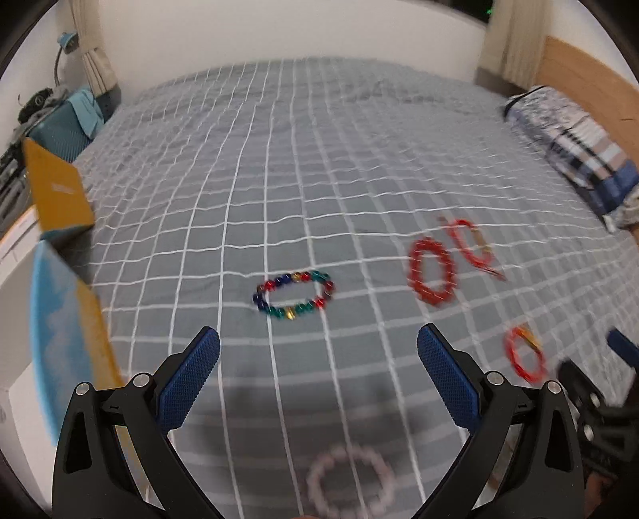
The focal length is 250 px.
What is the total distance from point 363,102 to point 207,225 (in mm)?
593

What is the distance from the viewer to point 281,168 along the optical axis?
36.6cm

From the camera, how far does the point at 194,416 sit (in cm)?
15.7

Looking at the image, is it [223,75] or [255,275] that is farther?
[223,75]

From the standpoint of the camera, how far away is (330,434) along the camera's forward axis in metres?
0.159

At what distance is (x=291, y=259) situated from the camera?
252mm

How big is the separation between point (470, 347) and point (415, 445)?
0.109 m

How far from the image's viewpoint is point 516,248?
27.1 centimetres

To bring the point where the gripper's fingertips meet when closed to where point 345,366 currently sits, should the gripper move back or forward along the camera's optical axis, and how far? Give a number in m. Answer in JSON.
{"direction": "forward", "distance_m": 0.060}

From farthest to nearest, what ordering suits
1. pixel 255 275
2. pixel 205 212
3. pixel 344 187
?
pixel 344 187 > pixel 205 212 > pixel 255 275

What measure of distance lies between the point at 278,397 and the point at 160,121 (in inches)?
32.09

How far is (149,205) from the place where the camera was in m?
0.314

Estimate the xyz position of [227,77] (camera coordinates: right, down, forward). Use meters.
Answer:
(-0.332, -0.681, 0.670)

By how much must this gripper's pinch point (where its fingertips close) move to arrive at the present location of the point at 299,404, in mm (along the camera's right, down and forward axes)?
(-15, 79, 43)

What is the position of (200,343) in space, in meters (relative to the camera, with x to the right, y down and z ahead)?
(-0.049, 0.034, 0.090)

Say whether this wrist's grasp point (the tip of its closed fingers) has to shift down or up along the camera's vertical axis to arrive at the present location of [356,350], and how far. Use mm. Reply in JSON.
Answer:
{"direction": "down", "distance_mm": 40}

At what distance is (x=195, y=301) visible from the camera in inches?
8.63

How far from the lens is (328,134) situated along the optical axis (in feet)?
1.483

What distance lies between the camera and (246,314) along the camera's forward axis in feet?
0.709

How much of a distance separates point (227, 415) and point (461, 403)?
0.177m

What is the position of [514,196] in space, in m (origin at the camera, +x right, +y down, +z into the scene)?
(0.377, -0.127, 0.348)

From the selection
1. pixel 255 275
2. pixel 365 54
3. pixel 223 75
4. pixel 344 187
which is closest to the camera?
pixel 255 275

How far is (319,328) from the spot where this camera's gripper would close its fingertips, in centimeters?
8.3

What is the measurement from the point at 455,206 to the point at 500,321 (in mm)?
179

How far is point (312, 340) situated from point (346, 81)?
0.799m

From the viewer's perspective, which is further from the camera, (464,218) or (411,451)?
(464,218)

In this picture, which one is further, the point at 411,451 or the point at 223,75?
the point at 223,75
